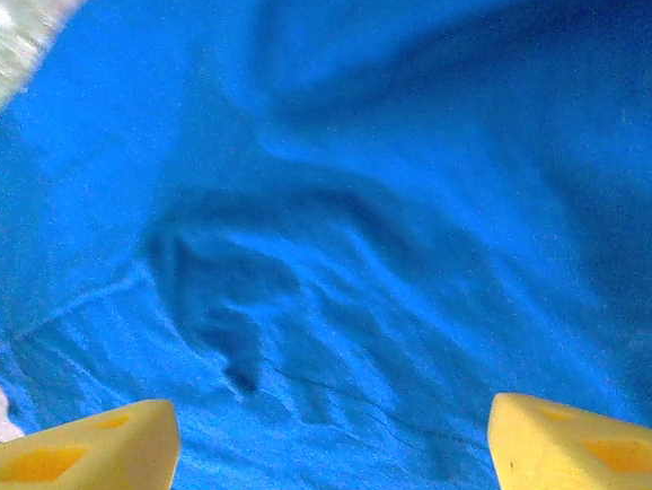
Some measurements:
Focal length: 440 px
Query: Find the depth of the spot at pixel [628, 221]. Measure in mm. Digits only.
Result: 101
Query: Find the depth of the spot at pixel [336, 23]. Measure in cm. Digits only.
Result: 12.4
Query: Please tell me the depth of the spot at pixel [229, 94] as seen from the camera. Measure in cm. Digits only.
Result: 15.3
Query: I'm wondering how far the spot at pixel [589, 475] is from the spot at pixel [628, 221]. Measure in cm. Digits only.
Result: 6.5
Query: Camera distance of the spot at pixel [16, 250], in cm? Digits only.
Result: 32.6
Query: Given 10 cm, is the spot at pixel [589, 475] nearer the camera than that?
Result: Yes
